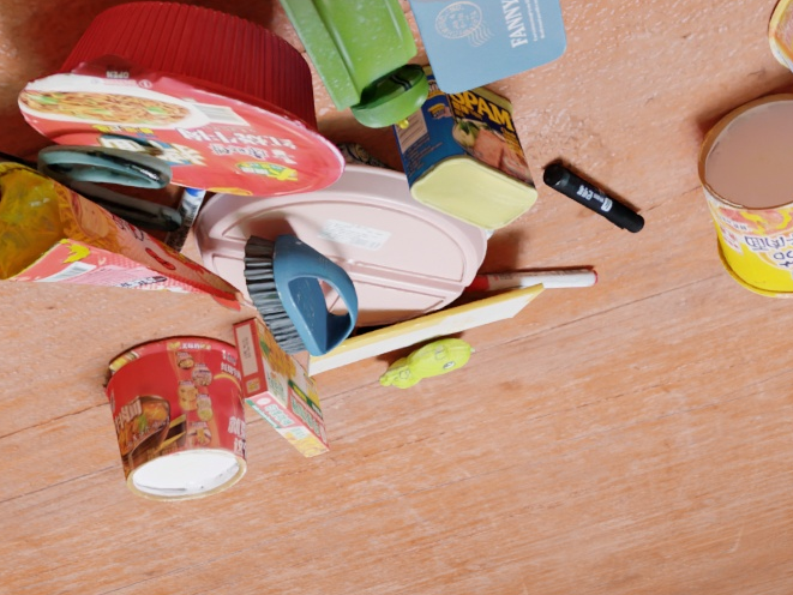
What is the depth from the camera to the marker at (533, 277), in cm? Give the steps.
Opposite edges: (471, 282), (597, 276)
Physical size parallel to the image plane ≈ 11.4 cm
Apparent size = √((597 - 471)² + (282 - 276)²) = 126 px
Focal length ≈ 1100 px
Distance = focal length · physical size / apparent size = 1100 · 11.4 / 126 = 99.5 cm
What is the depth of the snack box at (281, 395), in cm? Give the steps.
Opposite edges: (235, 341), (327, 443)
Physical size parallel to the image plane ≈ 12.9 cm
Apparent size = √((327 - 235)² + (443 - 341)²) = 137 px
Distance = focal length · physical size / apparent size = 1100 · 12.9 / 137 = 103.6 cm
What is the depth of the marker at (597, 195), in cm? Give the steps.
Opposite edges: (544, 166), (642, 228)
Physical size parallel to the image plane ≈ 9.6 cm
Apparent size = √((642 - 544)² + (228 - 166)²) = 116 px
Distance = focal length · physical size / apparent size = 1100 · 9.6 / 116 = 91.0 cm
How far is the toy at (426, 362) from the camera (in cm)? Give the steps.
Opposite edges: (379, 381), (470, 346)
Physical size parallel to the image plane ≈ 9.6 cm
Apparent size = √((470 - 379)² + (381 - 346)²) = 97 px
Distance = focal length · physical size / apparent size = 1100 · 9.6 / 97 = 108.9 cm
